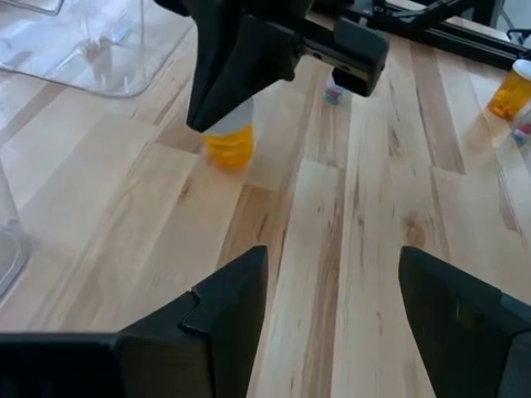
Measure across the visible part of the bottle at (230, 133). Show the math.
True size ≈ 4.0 cm
Edge pixels: (204, 133), (252, 133)
Size in pixels = 252 - 204 = 48 px
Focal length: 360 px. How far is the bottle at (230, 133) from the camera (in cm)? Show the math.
Depth = focal length · true size / size in pixels = 360 · 4.0 / 48 = 30.0 cm
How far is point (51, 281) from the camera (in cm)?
22.1
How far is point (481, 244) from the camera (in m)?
0.333
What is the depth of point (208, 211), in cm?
28.2
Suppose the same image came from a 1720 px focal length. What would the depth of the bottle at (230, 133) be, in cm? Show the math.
Depth = focal length · true size / size in pixels = 1720 · 4.0 / 48 = 143.3 cm
